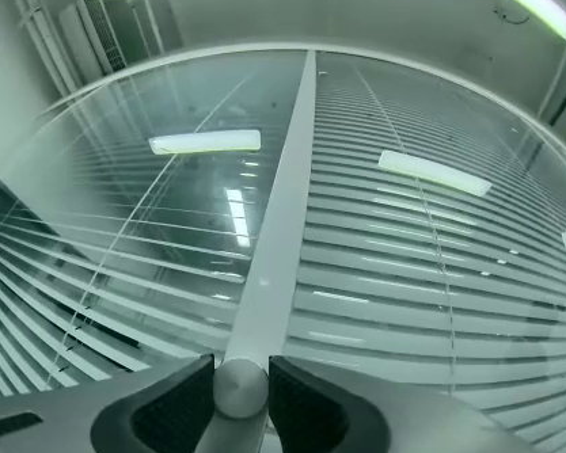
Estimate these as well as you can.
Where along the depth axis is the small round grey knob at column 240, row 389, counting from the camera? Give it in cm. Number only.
9.0
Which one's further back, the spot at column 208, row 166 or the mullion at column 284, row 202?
spot at column 208, row 166
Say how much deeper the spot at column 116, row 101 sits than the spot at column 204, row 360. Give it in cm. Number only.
45.8
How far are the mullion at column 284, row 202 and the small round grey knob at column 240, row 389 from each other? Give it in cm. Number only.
13.8
